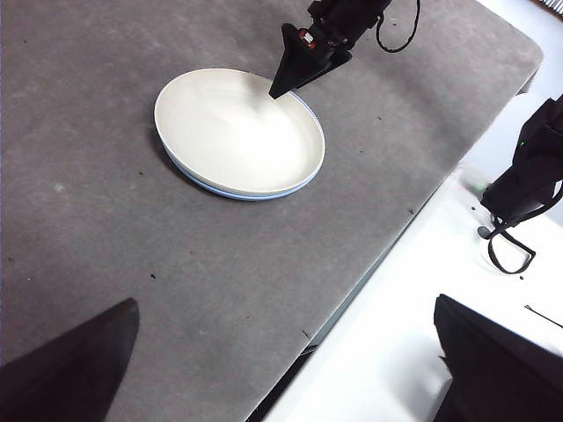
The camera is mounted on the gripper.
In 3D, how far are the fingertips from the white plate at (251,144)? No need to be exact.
About 389 mm
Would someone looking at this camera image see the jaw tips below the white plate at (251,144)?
Yes
